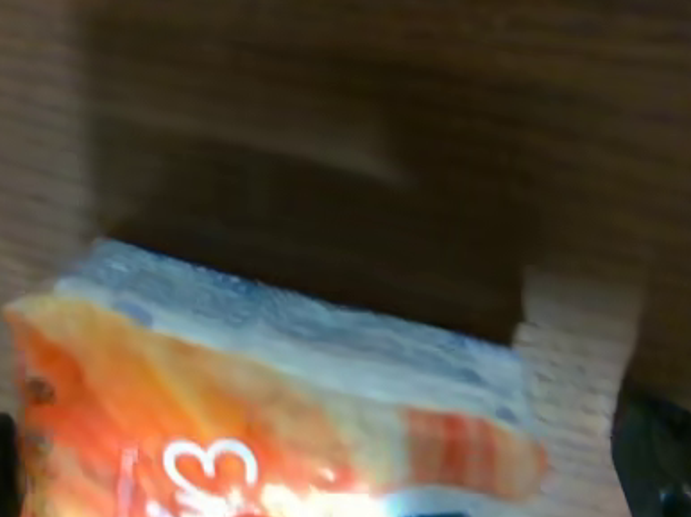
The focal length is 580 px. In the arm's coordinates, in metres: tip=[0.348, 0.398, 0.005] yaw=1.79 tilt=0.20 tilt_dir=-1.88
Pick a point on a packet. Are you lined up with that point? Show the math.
Packet: pixel (265, 428)
Spot straight below the gripper: (305, 453)
Offset right in the picture ≈ -0.003 m
Offset up in the picture ≈ 0.016 m
Picture right, in the arm's axes = (cos(yaw), sin(yaw)) = (cos(1.79), sin(1.79)) = (-0.217, 0.976)
Picture up, in the arm's axes = (-sin(yaw), cos(yaw)) = (-0.976, -0.217)
Move = offset right * picture right + offset up * picture up = -0.003 * (-0.217, 0.976) + 0.016 * (-0.976, -0.217) = (-0.015, -0.006) m
Goal = tip + move = (0.348, 0.398) + (-0.015, -0.006) = (0.333, 0.392) m
Distance to move = sqrt((-0.015)^2 + (-0.006)^2) = 0.016 m
Lined up (within 0.02 m)? 0.016 < 0.02, so yes
